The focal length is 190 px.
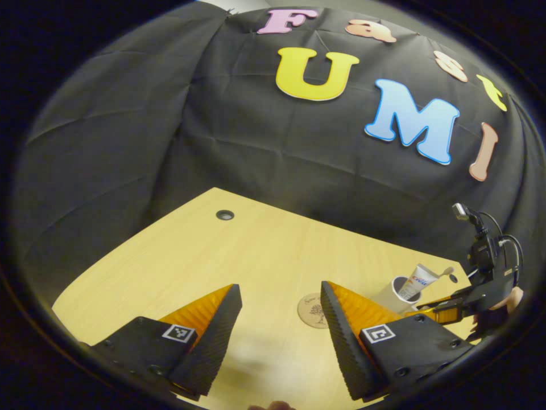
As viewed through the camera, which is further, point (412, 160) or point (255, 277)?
point (412, 160)

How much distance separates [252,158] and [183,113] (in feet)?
1.886

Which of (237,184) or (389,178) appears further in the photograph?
(237,184)

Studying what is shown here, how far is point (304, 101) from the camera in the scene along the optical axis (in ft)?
2.253

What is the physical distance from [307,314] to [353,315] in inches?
10.59

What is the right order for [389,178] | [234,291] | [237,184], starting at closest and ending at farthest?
[234,291] < [389,178] < [237,184]

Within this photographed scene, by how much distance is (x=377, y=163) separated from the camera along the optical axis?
2.213 ft

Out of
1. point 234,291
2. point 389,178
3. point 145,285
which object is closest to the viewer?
point 234,291

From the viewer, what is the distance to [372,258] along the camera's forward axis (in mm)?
515

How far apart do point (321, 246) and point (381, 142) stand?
0.574 meters

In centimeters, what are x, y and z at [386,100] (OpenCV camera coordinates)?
(50.8, -54.9, 57.1)

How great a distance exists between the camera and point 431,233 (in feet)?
2.157

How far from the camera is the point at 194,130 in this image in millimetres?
866

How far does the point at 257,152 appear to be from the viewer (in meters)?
0.809

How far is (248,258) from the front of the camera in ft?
1.396

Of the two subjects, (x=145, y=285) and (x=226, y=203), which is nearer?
(x=145, y=285)

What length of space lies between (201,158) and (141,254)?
0.705 metres

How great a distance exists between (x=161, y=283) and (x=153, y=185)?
82.0 cm

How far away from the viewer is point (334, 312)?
0.092 meters

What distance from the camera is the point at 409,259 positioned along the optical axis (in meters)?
0.527

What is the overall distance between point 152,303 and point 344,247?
569mm

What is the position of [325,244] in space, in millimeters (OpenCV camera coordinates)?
(169, 143, 553)

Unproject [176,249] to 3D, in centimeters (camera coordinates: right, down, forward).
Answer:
(-23.9, 12.2, 38.9)
